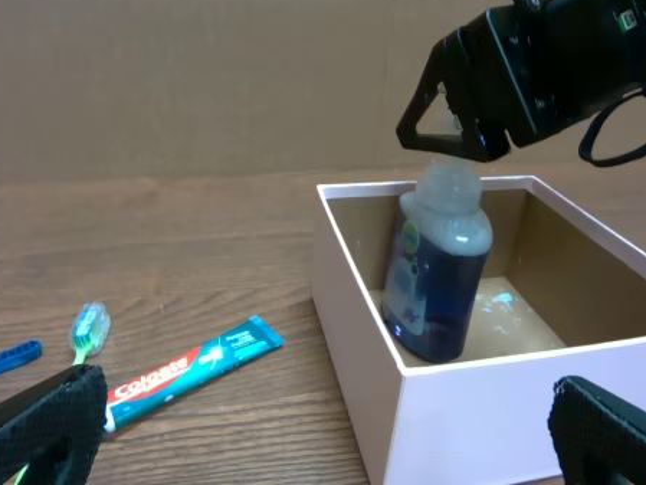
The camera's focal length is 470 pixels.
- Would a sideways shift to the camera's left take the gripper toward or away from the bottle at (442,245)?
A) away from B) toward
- A
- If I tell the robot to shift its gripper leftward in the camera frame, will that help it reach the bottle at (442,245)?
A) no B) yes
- A
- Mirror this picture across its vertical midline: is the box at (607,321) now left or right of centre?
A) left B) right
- A
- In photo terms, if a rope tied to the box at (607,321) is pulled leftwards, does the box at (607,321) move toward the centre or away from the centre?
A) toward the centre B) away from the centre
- A
